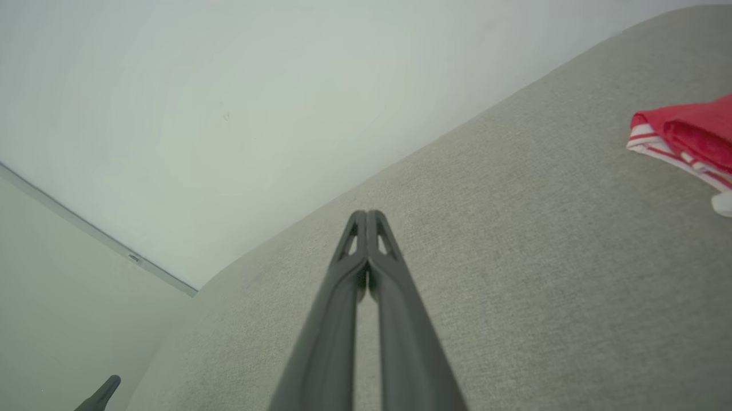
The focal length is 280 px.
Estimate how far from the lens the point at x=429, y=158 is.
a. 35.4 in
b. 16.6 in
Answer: b.
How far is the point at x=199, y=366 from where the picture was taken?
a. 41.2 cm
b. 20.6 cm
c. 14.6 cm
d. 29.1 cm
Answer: a.
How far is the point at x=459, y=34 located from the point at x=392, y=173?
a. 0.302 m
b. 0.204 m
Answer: a.
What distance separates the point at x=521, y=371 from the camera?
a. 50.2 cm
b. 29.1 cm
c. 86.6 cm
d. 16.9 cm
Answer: d.
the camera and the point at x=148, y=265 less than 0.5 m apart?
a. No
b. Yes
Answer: a.
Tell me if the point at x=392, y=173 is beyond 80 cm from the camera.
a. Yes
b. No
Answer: b.
